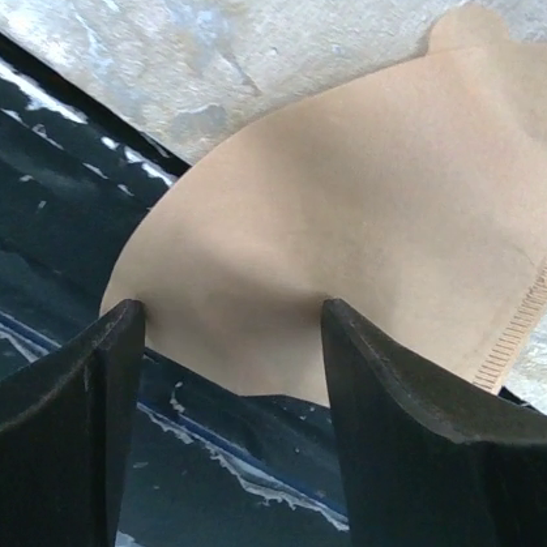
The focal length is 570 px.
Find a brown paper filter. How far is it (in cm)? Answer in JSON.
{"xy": [398, 199], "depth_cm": 13.8}
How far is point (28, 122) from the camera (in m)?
0.133
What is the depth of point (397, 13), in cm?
12.3
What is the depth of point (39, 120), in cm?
13.3
